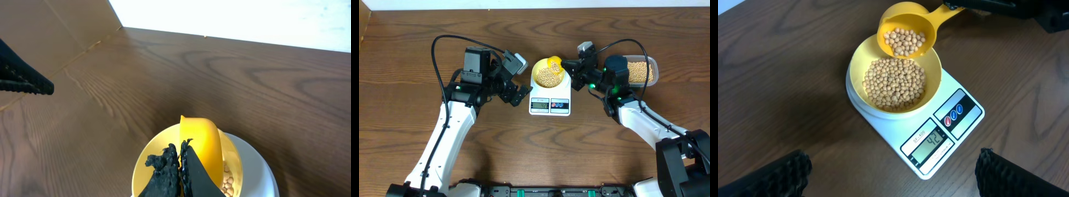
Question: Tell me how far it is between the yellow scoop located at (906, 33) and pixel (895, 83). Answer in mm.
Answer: 88

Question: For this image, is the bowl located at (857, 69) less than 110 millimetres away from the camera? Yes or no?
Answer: no

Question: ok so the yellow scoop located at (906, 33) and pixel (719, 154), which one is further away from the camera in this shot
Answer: pixel (719, 154)

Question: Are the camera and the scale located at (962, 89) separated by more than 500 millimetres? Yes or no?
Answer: no

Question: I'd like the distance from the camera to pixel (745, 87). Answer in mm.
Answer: 299

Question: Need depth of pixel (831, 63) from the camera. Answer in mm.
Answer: 323

